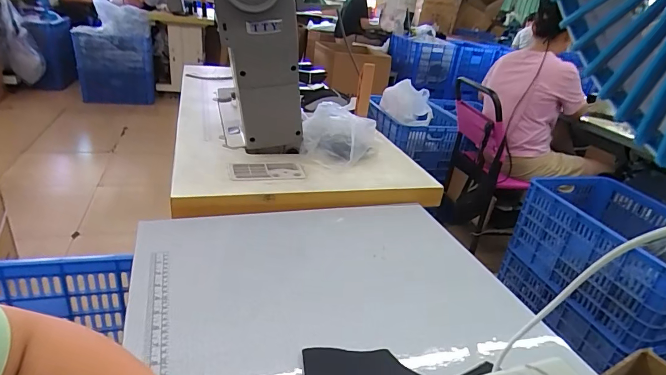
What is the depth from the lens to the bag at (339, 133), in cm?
93.8
